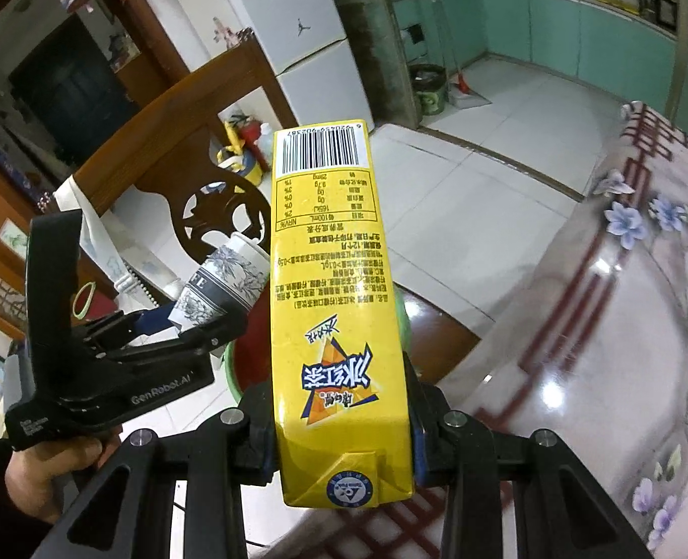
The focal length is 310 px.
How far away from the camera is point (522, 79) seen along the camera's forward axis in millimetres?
1651

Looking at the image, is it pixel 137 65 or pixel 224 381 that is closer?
pixel 224 381

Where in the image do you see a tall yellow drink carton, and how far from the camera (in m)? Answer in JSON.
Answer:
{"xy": [334, 301], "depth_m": 0.094}

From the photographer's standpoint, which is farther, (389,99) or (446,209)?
(389,99)

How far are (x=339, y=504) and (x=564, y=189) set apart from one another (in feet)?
4.994

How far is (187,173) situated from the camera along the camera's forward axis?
1.354 ft

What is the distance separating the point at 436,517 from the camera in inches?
6.61

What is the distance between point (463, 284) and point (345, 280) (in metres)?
1.044

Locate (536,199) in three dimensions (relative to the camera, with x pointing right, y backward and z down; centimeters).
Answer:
(83.7, -112.9, -34.7)

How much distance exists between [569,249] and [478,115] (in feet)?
5.524

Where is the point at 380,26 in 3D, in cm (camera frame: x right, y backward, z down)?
(18.5, -114.4, -123.9)

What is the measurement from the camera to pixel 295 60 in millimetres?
1121

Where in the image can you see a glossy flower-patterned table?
(616, 316)

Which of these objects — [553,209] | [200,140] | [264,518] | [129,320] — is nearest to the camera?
[129,320]

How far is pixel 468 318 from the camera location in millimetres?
981

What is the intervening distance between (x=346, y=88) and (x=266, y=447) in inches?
65.93

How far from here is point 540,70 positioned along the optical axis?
5.543ft

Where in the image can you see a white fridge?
(289, 9)

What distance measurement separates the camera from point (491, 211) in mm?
1168

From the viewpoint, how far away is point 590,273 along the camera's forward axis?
0.222m
